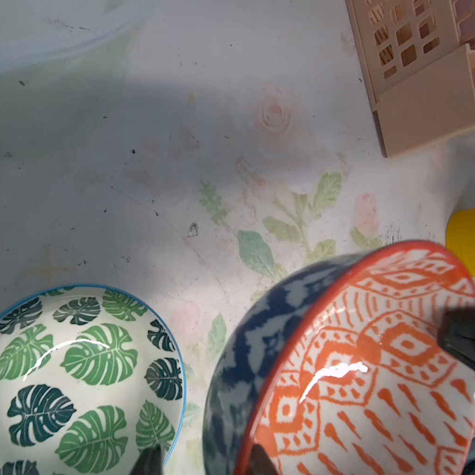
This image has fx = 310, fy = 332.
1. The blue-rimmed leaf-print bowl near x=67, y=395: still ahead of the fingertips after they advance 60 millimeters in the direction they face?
yes
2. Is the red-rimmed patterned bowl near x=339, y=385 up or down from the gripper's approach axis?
In the end effector's frame, pointing straight at the red-rimmed patterned bowl near x=339, y=385 requires the gripper to move down.
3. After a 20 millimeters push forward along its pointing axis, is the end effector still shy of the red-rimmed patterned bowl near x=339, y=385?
yes
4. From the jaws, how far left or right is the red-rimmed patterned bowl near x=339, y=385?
Best guess: 63 millimeters right.
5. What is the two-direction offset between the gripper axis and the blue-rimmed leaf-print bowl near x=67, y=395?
Move the gripper 90 millimeters left and 76 millimeters down.
